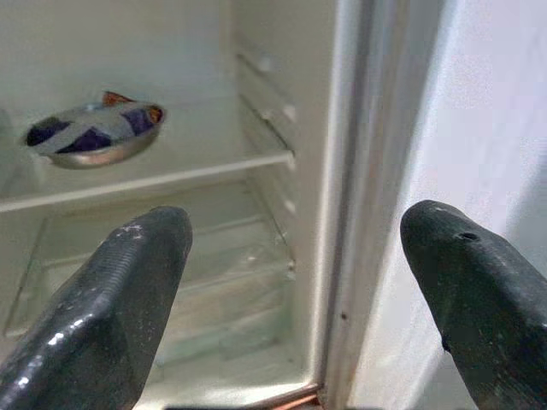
how far away is pixel (x=294, y=342) from the camera in this shot
[m] Tell me briefly.
Roughly 0.640 m from the viewpoint.
In three-dimensional space, how far apart are pixel (x=120, y=122) and pixel (x=165, y=311) in m? Tell me briefly.
Best guess: 0.409 m.
I'm trying to figure out if pixel (x=380, y=322) or pixel (x=409, y=228) is closer to the camera. Which? Tell me briefly.
I'd say pixel (x=409, y=228).
Please tell me the depth of pixel (x=132, y=331) as seen from the camera. [m] Tell me briefly.
About 0.066 m from the camera.
Find the real distance, not the image one, between pixel (x=294, y=342) and pixel (x=409, y=228). [m] Tell me briefly.
~0.597 m
What is the depth value of pixel (x=248, y=206) in m? Tell me briefly.
0.637 m.
checking depth order, pixel (x=165, y=311) or pixel (x=120, y=122) nearer the camera? Tell me briefly.
It's pixel (x=165, y=311).
